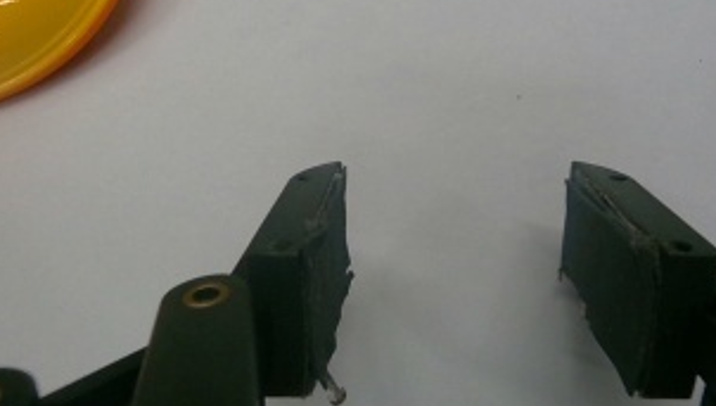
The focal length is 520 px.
Point column 563, row 333 lies at roughly 4 in from the camera.
Seen from the camera, of point column 378, row 5 and point column 641, row 274 the further one is point column 378, row 5.
Between point column 247, row 127 and point column 646, row 331, the greater distance from the camera belongs to point column 247, row 127.
The depth of point column 119, row 295 is 5 in.
Point column 50, row 309 lies at roughly 5 in from the camera.
